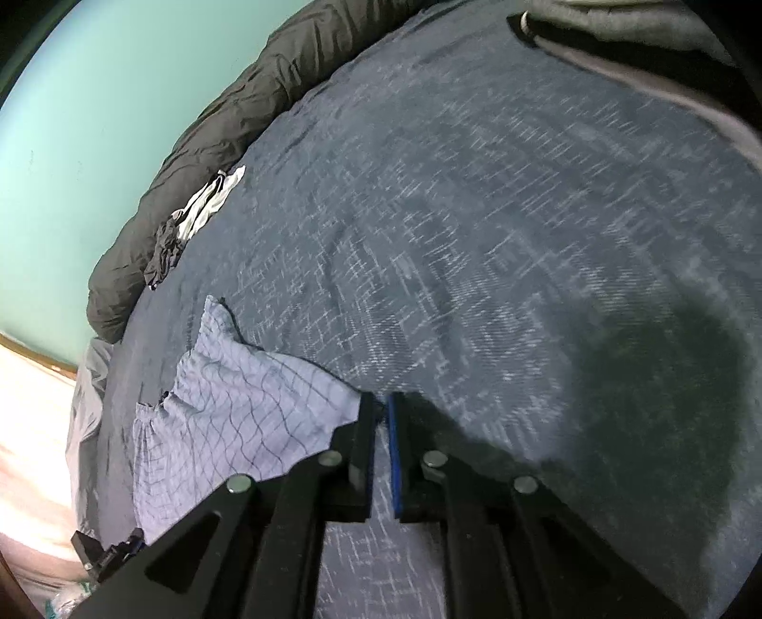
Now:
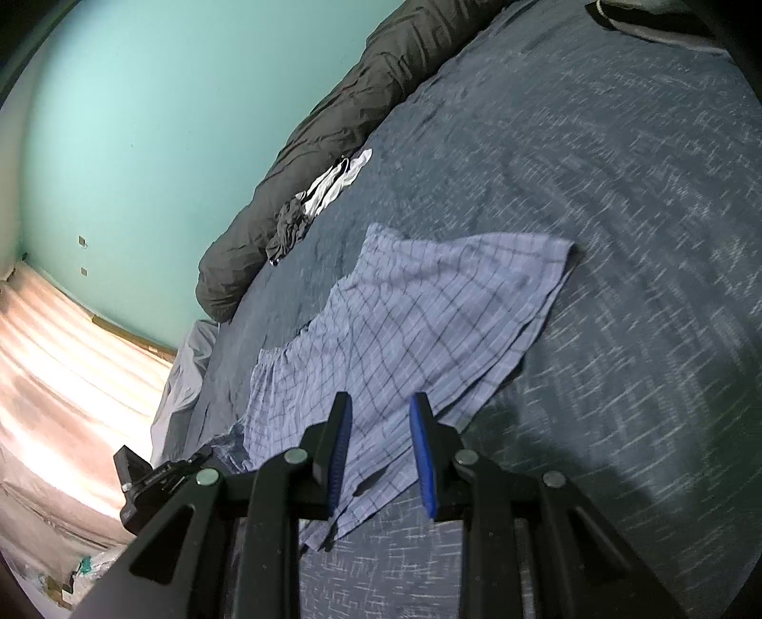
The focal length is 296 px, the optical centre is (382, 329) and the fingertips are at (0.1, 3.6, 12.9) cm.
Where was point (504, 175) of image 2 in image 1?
[325, 269]
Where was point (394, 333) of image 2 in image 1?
[217, 440]
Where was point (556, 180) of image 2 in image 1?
[373, 297]
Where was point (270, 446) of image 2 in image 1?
[157, 509]
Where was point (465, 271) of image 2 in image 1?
[271, 395]
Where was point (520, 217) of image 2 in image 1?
[325, 344]
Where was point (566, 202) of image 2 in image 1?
[373, 342]
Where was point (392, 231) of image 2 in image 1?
[223, 313]
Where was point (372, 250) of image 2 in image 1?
[207, 331]
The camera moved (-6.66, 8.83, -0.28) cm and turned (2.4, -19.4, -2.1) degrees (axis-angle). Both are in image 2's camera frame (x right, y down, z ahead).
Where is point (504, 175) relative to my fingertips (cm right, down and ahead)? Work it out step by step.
Same point in image 1: (325, 269)
Lens distortion: too large to triangulate
Depth ≈ 19.5 cm
Right of the camera ≈ 9.6 cm
Down from the camera ≈ -12.0 cm
Offset = (right, down, depth) − fingertips = (9.6, -12.0, 19.5) − (0.1, 3.6, 12.9) = (9.5, -15.6, 6.6) cm
Would the fingertips close on that exact spot? no
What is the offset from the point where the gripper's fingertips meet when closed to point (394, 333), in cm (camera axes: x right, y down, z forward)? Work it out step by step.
Same point in image 1: (217, 440)
Lens distortion: too large to triangulate
Depth ≈ 22.0 cm
Right of the camera = (x − centre x) × depth / focal length = (394 − 382) × 22.0 / 296 = 0.9 cm
Down from the camera = (y − centre y) × depth / focal length = (333 − 329) × 22.0 / 296 = 0.3 cm
Offset = (right, down, depth) − fingertips = (0.9, 0.3, 22.0) − (0.1, 3.6, 12.9) = (0.8, -3.3, 9.1) cm
Would the fingertips close on that exact spot? no
